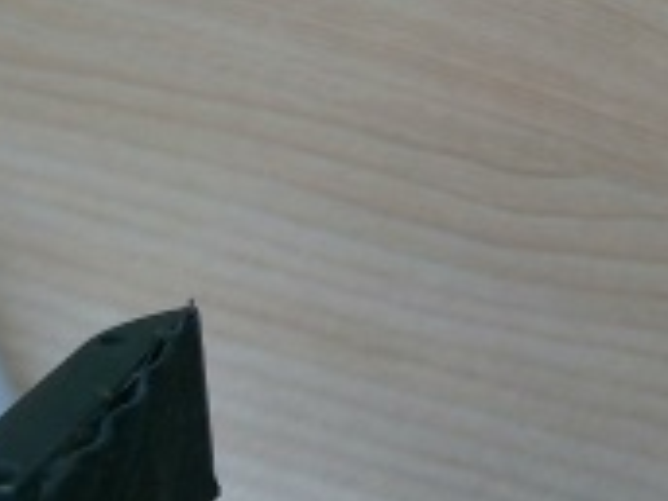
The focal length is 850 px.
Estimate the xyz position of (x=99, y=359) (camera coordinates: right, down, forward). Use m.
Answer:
(-0.022, 0.011, 0.086)

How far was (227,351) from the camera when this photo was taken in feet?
0.507

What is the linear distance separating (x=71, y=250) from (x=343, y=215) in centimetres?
5.2

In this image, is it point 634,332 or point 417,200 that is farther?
point 417,200

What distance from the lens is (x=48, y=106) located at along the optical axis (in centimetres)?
19.4

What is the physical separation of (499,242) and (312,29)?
7.3 cm

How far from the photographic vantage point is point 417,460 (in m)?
0.139

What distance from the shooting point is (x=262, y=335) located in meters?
0.156

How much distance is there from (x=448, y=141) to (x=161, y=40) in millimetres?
72

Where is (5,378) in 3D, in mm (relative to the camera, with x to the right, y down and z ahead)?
(-53, 21, 147)

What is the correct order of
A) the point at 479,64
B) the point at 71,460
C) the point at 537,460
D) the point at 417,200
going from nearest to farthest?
the point at 71,460, the point at 537,460, the point at 417,200, the point at 479,64

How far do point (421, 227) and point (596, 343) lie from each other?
4.1 centimetres

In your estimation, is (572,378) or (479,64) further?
(479,64)

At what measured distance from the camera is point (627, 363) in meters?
0.145

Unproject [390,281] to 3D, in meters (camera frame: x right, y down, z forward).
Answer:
(0.011, 0.006, 0.160)

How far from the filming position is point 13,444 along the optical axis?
0.070 metres

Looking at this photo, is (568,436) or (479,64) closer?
(568,436)

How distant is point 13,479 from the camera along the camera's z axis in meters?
0.065

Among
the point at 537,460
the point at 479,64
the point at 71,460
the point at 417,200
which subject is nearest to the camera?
the point at 71,460

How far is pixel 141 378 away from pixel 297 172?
0.326ft

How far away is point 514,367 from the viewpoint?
14.7 centimetres

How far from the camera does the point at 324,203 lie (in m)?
0.172

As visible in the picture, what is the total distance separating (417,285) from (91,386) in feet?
0.288
